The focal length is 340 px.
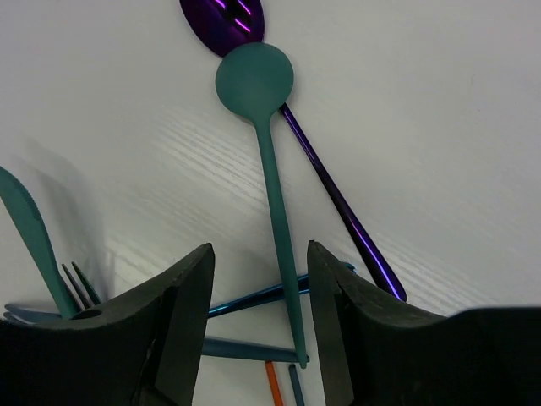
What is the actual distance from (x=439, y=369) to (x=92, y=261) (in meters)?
0.20

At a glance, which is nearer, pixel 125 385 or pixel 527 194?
pixel 125 385

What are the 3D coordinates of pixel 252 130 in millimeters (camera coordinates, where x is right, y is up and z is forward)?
(-11, 42, 187)

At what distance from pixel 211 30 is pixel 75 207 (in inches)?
4.91

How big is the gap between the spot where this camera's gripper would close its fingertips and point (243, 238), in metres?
0.04

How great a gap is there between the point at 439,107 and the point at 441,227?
0.07 meters

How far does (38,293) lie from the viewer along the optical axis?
0.631 ft

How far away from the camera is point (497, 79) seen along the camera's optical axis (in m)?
0.18

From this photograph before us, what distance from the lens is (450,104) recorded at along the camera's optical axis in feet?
0.60

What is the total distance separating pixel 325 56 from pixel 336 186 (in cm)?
7.3

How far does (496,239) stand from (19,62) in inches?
11.43

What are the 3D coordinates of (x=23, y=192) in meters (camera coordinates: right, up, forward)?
(-0.124, 0.006, 0.165)

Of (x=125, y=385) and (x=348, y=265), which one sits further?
(x=348, y=265)

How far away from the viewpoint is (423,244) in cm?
18.3

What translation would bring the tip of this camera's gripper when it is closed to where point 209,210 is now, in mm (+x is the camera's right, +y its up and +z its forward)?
(-30, 17, 39)

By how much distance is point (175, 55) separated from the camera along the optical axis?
0.19 meters

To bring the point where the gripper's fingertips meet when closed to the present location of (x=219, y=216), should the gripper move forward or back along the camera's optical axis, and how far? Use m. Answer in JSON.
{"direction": "forward", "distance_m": 0.039}

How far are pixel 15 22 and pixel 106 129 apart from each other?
8.4 cm

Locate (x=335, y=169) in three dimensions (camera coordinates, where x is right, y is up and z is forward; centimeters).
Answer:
(3.5, 2.0, 18.5)

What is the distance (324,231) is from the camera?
0.19 meters

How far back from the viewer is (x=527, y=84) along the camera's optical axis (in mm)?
181

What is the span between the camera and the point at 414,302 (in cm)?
18.3

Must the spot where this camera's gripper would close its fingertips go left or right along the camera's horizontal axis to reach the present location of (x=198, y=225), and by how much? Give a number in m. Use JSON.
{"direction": "left", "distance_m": 0.036}

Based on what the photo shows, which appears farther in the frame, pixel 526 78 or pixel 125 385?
pixel 526 78

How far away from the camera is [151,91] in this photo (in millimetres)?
190
